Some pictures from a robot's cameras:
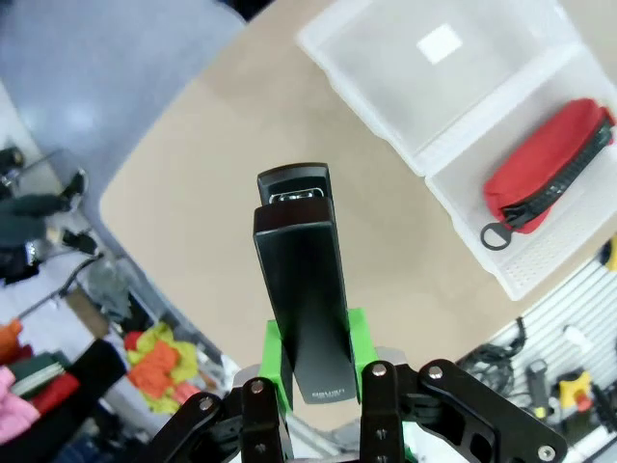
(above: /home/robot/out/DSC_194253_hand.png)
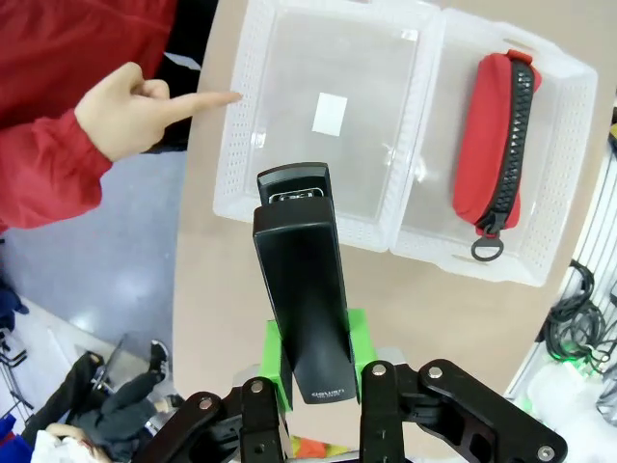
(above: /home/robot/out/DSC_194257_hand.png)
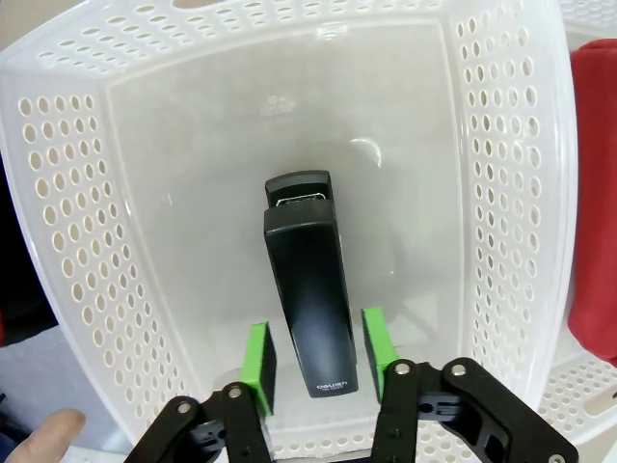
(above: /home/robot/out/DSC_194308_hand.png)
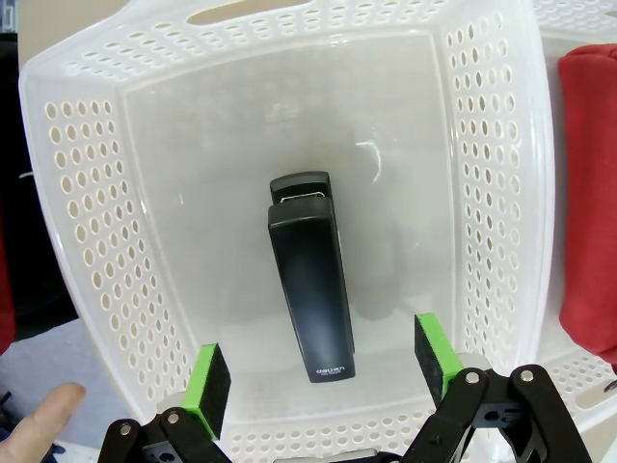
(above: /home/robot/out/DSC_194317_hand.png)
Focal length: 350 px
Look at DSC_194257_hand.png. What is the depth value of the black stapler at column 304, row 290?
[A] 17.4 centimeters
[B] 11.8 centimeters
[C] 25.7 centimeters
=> [B] 11.8 centimeters
